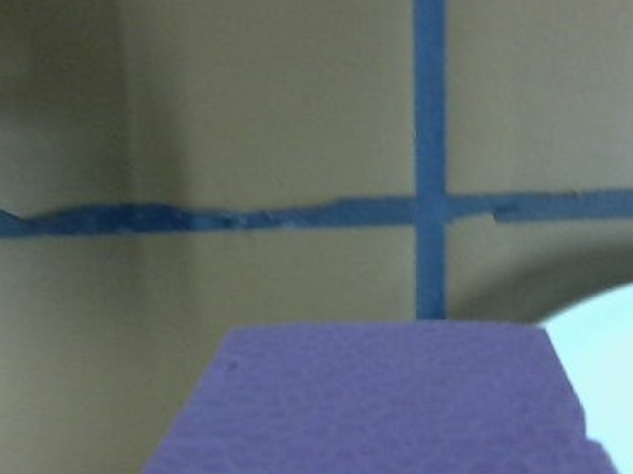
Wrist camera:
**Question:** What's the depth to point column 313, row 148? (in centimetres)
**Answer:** It's about 25.5 cm away.

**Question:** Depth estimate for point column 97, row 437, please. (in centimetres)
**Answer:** 27.8 cm from the camera.

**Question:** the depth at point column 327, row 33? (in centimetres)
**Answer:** 24.5 cm from the camera.

